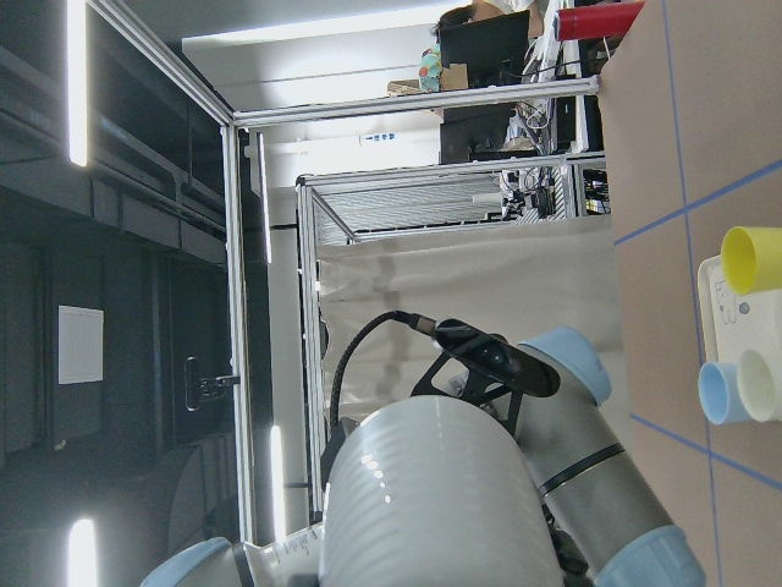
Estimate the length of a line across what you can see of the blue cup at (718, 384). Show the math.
Actual size ≈ 7.5 cm
Endpoints: (712, 362), (729, 422)
Size in the image = sqrt((729 - 712)^2 + (422 - 362)^2) = 62 px
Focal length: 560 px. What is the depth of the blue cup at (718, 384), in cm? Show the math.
Depth = focal length * actual size / size in the image = 560 * 7.5 / 62 = 67.7 cm
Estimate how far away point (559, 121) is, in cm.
202.0
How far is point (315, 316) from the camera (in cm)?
197.5
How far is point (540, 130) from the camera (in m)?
2.239
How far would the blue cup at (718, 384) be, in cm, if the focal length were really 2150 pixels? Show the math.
Depth = focal length * actual size / size in the image = 2150 * 7.5 / 62 = 260.1 cm
